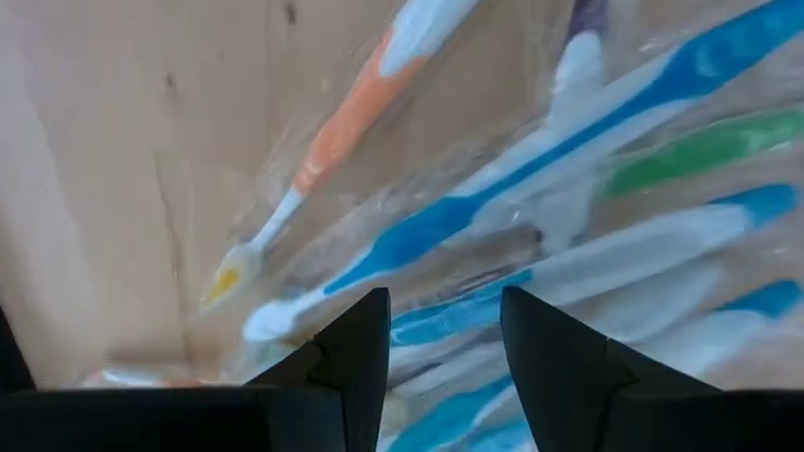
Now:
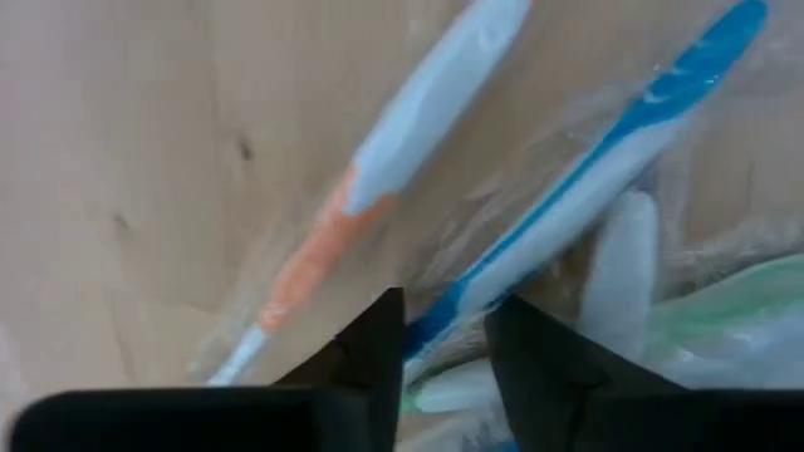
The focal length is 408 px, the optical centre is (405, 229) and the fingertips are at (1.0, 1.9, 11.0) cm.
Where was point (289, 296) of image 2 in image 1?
[326, 156]
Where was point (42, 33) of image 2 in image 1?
out of view
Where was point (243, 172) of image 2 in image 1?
[287, 36]
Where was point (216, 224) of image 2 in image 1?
[259, 86]
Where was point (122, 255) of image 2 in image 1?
[170, 114]
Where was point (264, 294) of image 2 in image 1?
[302, 154]
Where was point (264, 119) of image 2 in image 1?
out of view
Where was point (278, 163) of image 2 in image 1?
[319, 29]
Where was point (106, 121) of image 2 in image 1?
out of view
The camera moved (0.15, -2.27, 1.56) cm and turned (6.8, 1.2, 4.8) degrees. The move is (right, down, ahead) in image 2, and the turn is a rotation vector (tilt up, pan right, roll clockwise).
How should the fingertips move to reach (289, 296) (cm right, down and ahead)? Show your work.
In image 1: (326, 156)
Lens distortion: small
Without the rotation = (326, 156) rotated by (-6.8, -1.2, -4.8) degrees = (314, 212)
Shift in y = 212 - 296 = -84 px
Pixels from centre = 212 - 229 = -17 px
Depth = (focal length * move down - pixels from centre * move ahead) / shift = (408 * (-2.27) - (-17) * 1.56) / (-84) = (-926.16 - (-26.52)) / (-84) = -899.64 / (-84) = 10.7 cm
Right of the camera = (x - centre x) * depth / focal length = (289 - 405) * 10.7 / 408 = -3.0 cm
Down from the camera = (y - centre y) * depth / focal length = (296 - 229) * 10.7 / 408 = 1.8 cm
From the fingertips = (right, down, depth) - fingertips = (-3.0, 1.8, 10.7) - (1.0, 1.9, 11.0) = (-4.0, -0.1, -0.3) cm
Between the fingers? maybe
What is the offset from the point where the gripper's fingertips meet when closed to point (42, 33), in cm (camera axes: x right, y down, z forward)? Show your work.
In image 1: out of view, so can't triangulate
Depth ~ 9.4 cm
Right of the camera = (x - centre x) * depth / focal length = (42 - 405) * 9.4 / 408 = -8.4 cm
Down from the camera = (y - centre y) * depth / focal length = (33 - 229) * 9.4 / 408 = -4.5 cm
From the fingertips = (right, down, depth) - fingertips = (-8.4, -4.5, 9.4) - (1.0, 1.9, 11.0) = (-9.4, -6.4, -1.6) cm
Between the fingers? no
